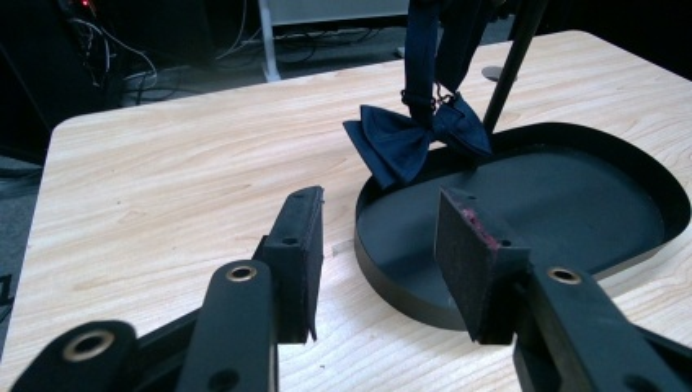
Nearer to camera: the tray near (x=572, y=213), or the spot at pixel (x=113, y=263)? Answer in a sentence.
Answer:
The nearer to the camera, of the tray near (x=572, y=213) and the spot at pixel (x=113, y=263), is the spot at pixel (x=113, y=263).
Nearer to camera: the spot at pixel (x=26, y=311), or the spot at pixel (x=609, y=121)? Answer in a sentence.
Answer:
The nearer to the camera, of the spot at pixel (x=26, y=311) and the spot at pixel (x=609, y=121), is the spot at pixel (x=26, y=311).
Nearer to camera: the spot at pixel (x=278, y=255), or the spot at pixel (x=212, y=20)? Answer in a sentence.
Answer:
The nearer to the camera, of the spot at pixel (x=278, y=255) and the spot at pixel (x=212, y=20), is the spot at pixel (x=278, y=255).
Nearer to camera: the spot at pixel (x=384, y=20), or the spot at pixel (x=661, y=151)? Answer in a sentence.
Answer:
The nearer to the camera, of the spot at pixel (x=384, y=20) and the spot at pixel (x=661, y=151), is the spot at pixel (x=661, y=151).
How far is the spot at pixel (x=609, y=121) located from the tray near (x=572, y=213)? Answer in a sentence.
Answer:
A straight line from the spot at pixel (x=609, y=121) to the tray near (x=572, y=213) would be 0.189m long.
Find the distance between the spot at pixel (x=384, y=20) and the spot at pixel (x=278, y=255). Answer in a sentence.
Answer:
The distance from the spot at pixel (x=384, y=20) to the spot at pixel (x=278, y=255) is 2.106m.
Any idea how far the spot at pixel (x=212, y=20) is from the spot at pixel (x=661, y=151)? Answer in a sentence.
Answer:
The segment joining the spot at pixel (x=212, y=20) and the spot at pixel (x=661, y=151) has a length of 1.767m.
Taking depth into account, what's the distance between the spot at pixel (x=113, y=263) and the spot at pixel (x=26, y=311)? Answer in a sentence.
Answer:
Going straight from the spot at pixel (x=113, y=263) to the spot at pixel (x=26, y=311) covers 0.057m.
